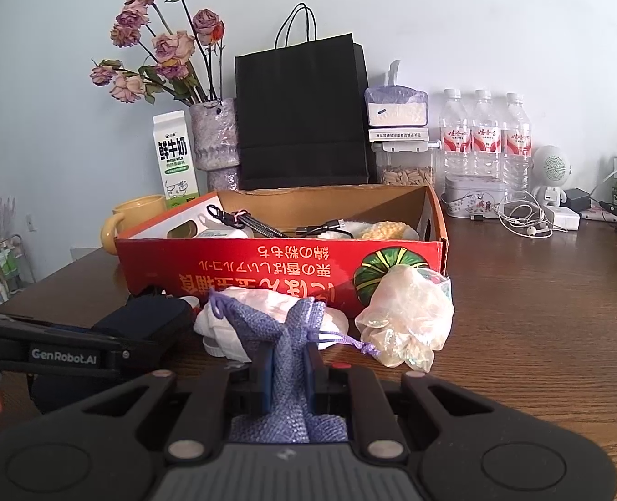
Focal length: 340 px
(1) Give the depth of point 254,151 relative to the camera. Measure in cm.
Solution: Depth: 64.5 cm.
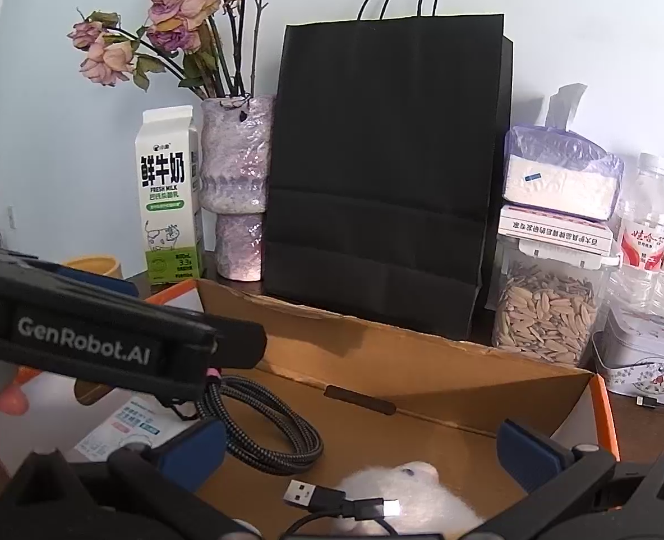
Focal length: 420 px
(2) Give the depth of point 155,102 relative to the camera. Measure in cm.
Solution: Depth: 69.4 cm.
